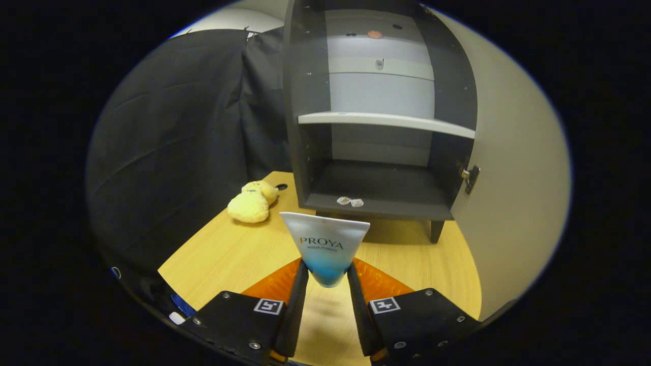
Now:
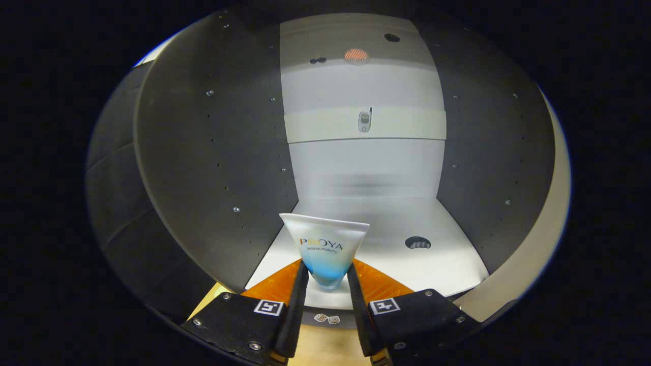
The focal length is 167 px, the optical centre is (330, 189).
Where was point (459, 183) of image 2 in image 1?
[442, 99]
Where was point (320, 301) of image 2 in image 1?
[355, 115]
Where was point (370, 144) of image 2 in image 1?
[383, 77]
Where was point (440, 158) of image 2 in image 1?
[430, 91]
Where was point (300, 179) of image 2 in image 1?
[334, 96]
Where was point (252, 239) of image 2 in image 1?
[310, 95]
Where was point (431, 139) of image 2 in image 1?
[422, 79]
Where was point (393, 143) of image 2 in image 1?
[398, 78]
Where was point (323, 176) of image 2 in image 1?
[351, 94]
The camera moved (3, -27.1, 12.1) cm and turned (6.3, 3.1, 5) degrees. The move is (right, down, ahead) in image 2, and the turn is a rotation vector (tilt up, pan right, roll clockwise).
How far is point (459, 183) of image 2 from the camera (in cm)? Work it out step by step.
In image 1: (442, 99)
Lens distortion: too large to triangulate
Depth by eye ≈ 24.8 cm
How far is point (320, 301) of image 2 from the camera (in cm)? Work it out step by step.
In image 1: (355, 115)
Lens distortion: too large to triangulate
Depth by eye ≈ 15.5 cm
